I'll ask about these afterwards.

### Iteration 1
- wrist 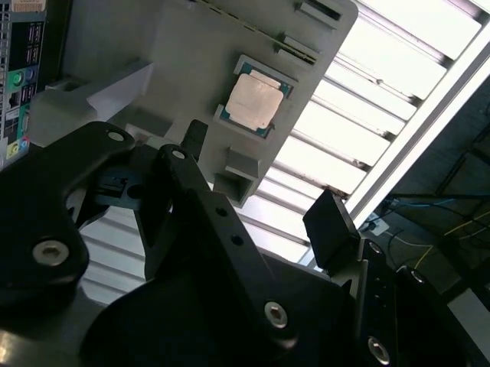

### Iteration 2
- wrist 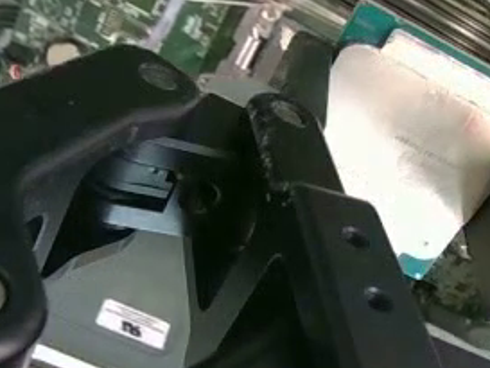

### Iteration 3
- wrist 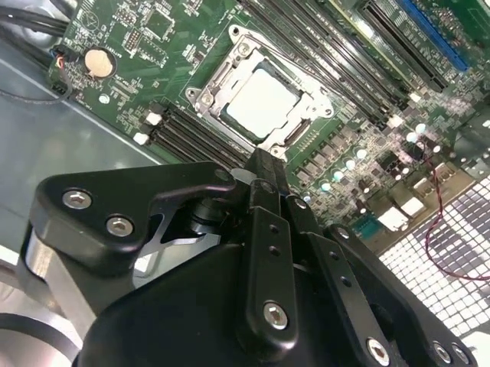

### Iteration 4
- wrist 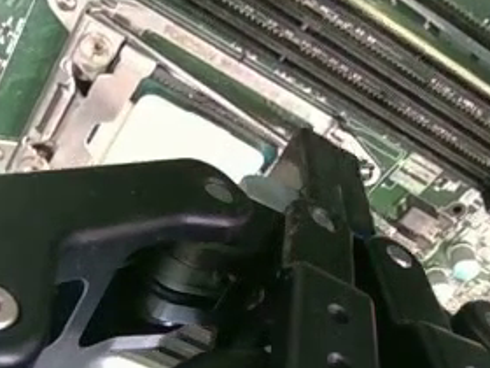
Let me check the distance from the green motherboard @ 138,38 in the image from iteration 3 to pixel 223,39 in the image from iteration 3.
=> Approximately 6.2 cm.
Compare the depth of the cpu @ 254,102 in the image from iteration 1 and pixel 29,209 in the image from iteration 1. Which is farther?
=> The cpu @ 254,102 in the image from iteration 1.
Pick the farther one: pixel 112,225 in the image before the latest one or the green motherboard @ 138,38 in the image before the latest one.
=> The green motherboard @ 138,38 in the image before the latest one.
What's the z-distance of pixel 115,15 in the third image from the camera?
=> Approximately 21.4 cm.
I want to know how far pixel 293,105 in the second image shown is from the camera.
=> Approximately 11.7 cm.
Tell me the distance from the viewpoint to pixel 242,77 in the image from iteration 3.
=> Approximately 22.6 cm.
